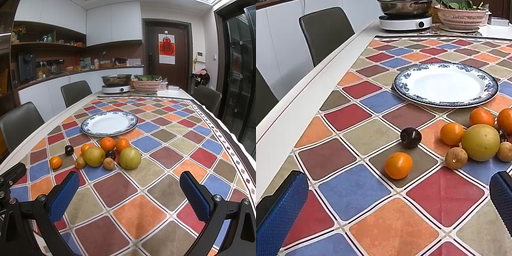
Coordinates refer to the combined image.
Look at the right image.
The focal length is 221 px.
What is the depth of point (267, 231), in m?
0.062
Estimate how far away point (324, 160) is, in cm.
28.9
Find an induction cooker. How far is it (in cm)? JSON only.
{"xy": [406, 21], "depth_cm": 87.5}
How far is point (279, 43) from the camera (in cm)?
106.9
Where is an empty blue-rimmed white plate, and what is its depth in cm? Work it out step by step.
Position in the image: (445, 83)
Opposite edges: (394, 80), (498, 88)
Size in pixels = √((498 − 394)² + (88 − 80)²) = 104 px
Real size ≈ 21.7 cm
Depth = focal length × real size / size in pixels = 221 × 21.7 / 104 = 46.1 cm
